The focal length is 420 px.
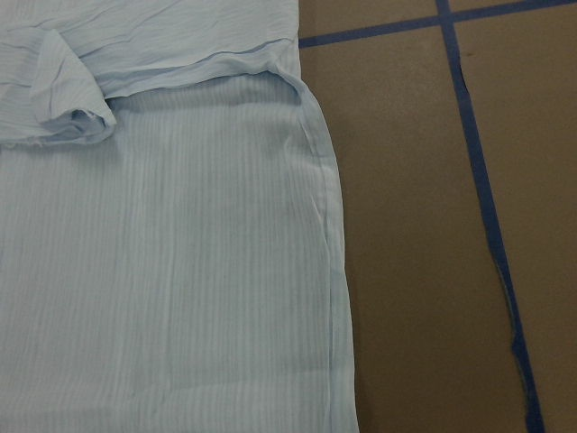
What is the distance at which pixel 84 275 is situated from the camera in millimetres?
319

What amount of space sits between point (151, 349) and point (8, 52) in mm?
324

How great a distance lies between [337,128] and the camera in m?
0.324

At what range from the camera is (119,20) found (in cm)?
39.5

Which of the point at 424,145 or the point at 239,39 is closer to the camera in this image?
the point at 424,145

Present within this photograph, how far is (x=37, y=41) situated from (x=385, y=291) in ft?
1.299

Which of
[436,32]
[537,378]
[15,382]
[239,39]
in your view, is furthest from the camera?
[239,39]

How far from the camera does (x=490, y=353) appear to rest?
0.849 ft

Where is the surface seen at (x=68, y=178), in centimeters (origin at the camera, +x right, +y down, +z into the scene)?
(-18.5, -3.1, 34.8)

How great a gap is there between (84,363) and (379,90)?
29.9cm

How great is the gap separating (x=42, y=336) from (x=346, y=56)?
321 mm

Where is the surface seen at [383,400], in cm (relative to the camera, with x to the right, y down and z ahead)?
(5.9, 11.6, 26.0)

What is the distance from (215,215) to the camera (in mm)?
317

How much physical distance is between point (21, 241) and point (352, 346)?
0.897 ft

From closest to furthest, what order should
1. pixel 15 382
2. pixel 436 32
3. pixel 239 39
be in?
pixel 15 382 < pixel 436 32 < pixel 239 39

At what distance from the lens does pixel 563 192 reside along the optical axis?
0.282 metres

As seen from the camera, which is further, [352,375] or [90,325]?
[90,325]

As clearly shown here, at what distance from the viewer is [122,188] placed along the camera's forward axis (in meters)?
0.337

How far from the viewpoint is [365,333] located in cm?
27.4

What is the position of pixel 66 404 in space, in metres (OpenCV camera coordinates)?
(-0.155, 0.132, 0.289)

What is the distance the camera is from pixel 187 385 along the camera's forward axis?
282 millimetres

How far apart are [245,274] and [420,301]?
121mm

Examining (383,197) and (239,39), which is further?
(239,39)
